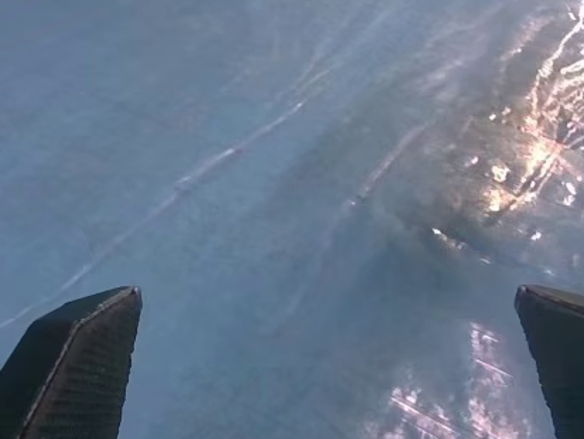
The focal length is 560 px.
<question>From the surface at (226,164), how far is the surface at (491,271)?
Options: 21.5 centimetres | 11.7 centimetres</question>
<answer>11.7 centimetres</answer>
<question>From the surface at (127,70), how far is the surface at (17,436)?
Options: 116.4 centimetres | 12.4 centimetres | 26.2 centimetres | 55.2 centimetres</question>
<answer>26.2 centimetres</answer>
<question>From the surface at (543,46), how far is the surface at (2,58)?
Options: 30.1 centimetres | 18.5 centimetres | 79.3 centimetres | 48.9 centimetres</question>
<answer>30.1 centimetres</answer>
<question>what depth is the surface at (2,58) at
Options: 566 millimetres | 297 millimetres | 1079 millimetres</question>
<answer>297 millimetres</answer>
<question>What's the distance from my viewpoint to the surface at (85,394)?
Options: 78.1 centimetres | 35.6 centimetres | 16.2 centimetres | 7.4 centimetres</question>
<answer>7.4 centimetres</answer>
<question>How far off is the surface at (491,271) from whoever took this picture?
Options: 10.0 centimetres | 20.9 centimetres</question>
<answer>20.9 centimetres</answer>
